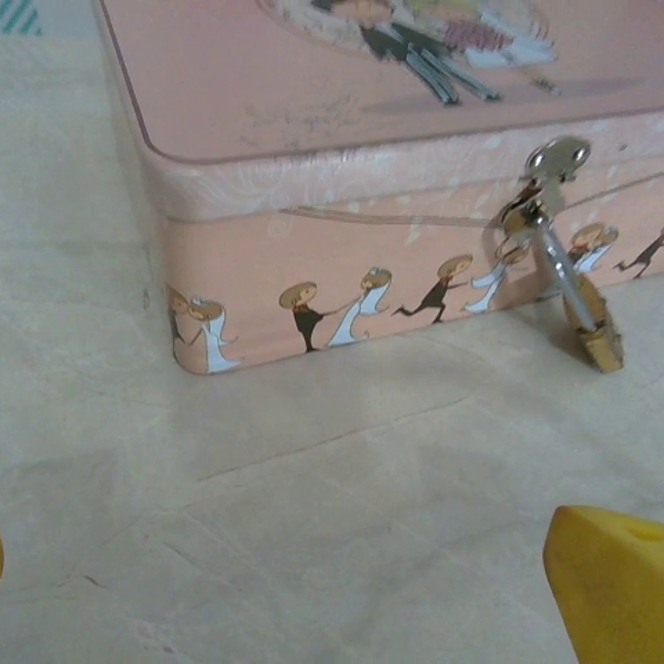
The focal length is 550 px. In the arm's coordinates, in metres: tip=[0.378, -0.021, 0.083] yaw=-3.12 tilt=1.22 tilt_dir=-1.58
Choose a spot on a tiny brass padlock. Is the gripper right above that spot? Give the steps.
Tiny brass padlock: pixel (595, 340)
Spot straight below the gripper: (252, 646)
Error right in the picture ≈ 0.119 m
Error up in the picture ≈ 0.091 m
Picture right, in the arm's axes = (cos(yaw), sin(yaw)) = (cos(-3.12), sin(-3.12)) = (-1.000, -0.022)
Picture up, in the arm's axes = (-sin(yaw), cos(yaw)) = (0.022, -1.000)
Move = error right × picture right + error up × picture up = 0.119 × (-1.000, -0.022) + 0.091 × (0.022, -1.000) = (-0.117, -0.094) m
Goal = tip + move = (0.378, -0.021) + (-0.117, -0.094) = (0.261, -0.115) m
Length of the move = √((-0.117)² + (-0.094)²) = 0.150 m
Lined up (within 0.02 m)? 0.150 ≥ 0.02, so no
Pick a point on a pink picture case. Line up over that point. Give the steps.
Pink picture case: pixel (289, 83)
Spot straight below the gripper: (252, 646)
Error right in the picture ≈ 0.005 m
Error up in the picture ≈ 0.130 m
Picture right, in the arm's axes = (cos(yaw), sin(yaw)) = (cos(-3.12), sin(-3.12)) = (-1.000, -0.022)
Picture up, in the arm's axes = (-sin(yaw), cos(yaw)) = (0.022, -1.000)
Move = error right × picture right + error up × picture up = 0.005 × (-1.000, -0.022) + 0.130 × (0.022, -1.000) = (-0.002, -0.130) m
Goal = tip + move = (0.378, -0.021) + (-0.002, -0.130) = (0.376, -0.151) m
Length of the move = √((-0.002)² + (-0.130)²) = 0.130 m
Lined up already (within 0.02 m)? 0.130 ≥ 0.02, so no
